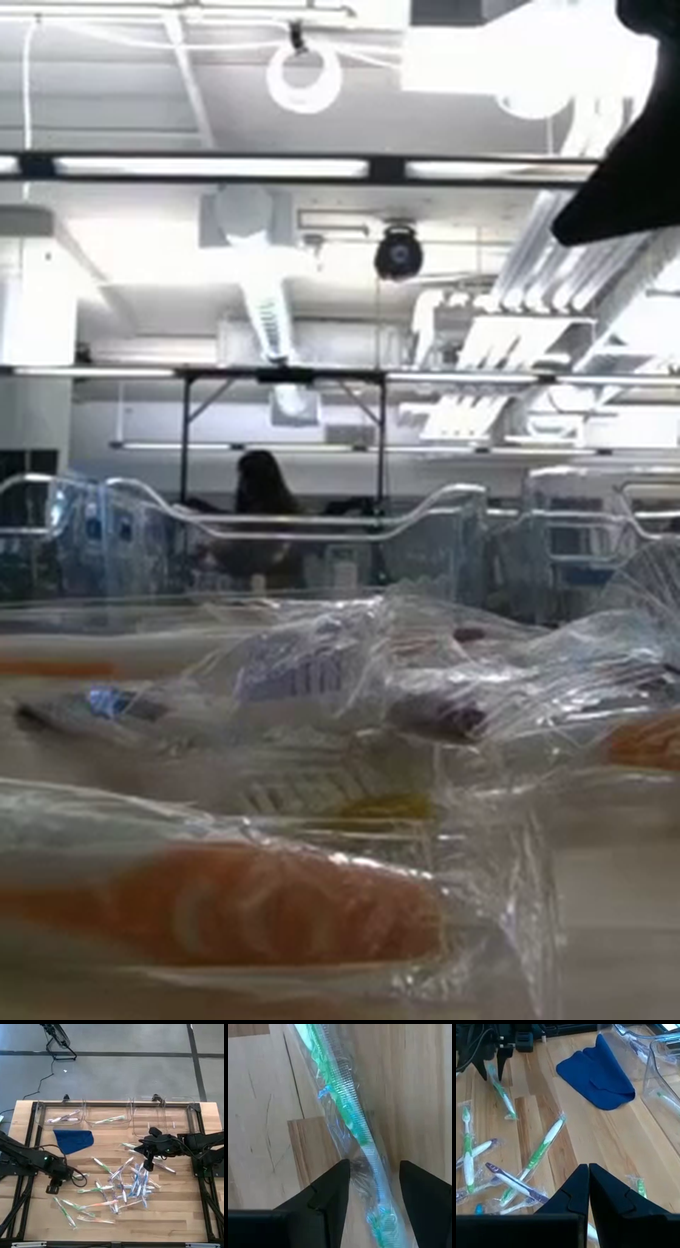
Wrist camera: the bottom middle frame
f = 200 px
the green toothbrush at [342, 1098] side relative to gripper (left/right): Left.
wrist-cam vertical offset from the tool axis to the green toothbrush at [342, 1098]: 40 mm up.
